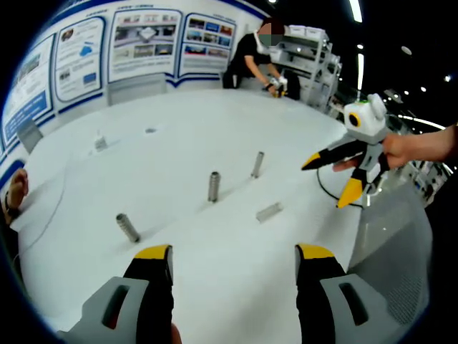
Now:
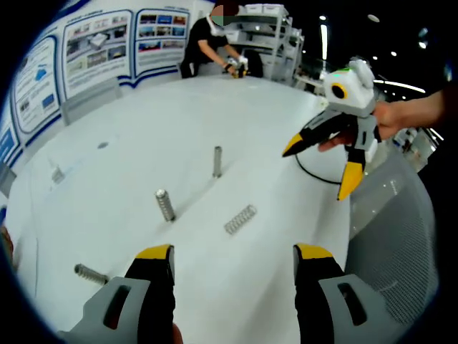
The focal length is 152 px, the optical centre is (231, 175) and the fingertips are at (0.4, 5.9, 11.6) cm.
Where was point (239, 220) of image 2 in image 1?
[268, 213]
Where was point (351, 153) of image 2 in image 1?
[354, 171]
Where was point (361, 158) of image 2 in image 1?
[362, 177]
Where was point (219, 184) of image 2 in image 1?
[255, 183]
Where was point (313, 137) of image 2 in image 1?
[329, 157]
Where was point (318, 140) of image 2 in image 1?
[333, 160]
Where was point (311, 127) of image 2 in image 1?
[329, 148]
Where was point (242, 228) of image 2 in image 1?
[270, 220]
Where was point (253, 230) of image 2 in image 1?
[277, 222]
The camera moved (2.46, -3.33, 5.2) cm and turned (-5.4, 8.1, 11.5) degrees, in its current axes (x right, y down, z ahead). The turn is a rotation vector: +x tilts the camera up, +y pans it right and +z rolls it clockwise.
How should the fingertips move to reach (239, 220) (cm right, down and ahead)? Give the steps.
Match in image 1: (268, 213)
Lens distortion: small
Corrected for the turn = (268, 213) rotated by (5.4, -8.1, -11.5) degrees = (251, 192)
Disparity in y = 192 - 220 = -28 px
Pixels from centre = 192 - 175 = 17 px
Depth = (focal length * move down - pixels from centre * move ahead) / disparity = (152 * (-3.33) - 17 * 5.2) / (-28) = (-506.16 - 88.4) / (-28) = -594.56 / (-28) = 21.2 cm
Right of the camera = (x - centre x) * depth / focal length = (239 - 231) * 21.2 / 152 = 1.1 cm
Down from the camera = (y - centre y) * depth / focal length = (220 - 175) * 21.2 / 152 = 6.3 cm
From the fingertips = (right, down, depth) - fingertips = (1.1, 6.3, 21.2) - (0.4, 5.9, 11.6) = (0.7, 0.4, 9.6) cm
Between the fingers? no
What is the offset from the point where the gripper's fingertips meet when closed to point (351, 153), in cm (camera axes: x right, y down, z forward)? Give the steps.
Match in image 1: (354, 171)
Lens distortion: too large to triangulate
Depth by eye: about 13.7 cm
Right of the camera: about 14.0 cm
Down from the camera: about -2.7 cm
From the fingertips = (right, down, depth) - fingertips = (14.0, -2.7, 13.7) - (0.4, 5.9, 11.6) = (13.6, -8.6, 2.1) cm
Between the fingers? no
